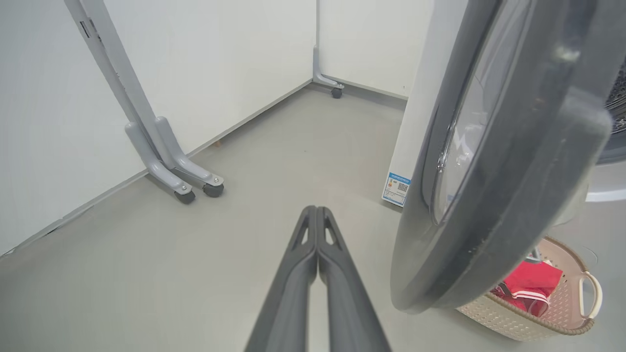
- the surface at 356,35 depth estimate: 1038 mm
- closest to lens, the surface at 325,66 or the surface at 571,231: The surface at 571,231
- camera range to the surface at 292,86: 1176 mm
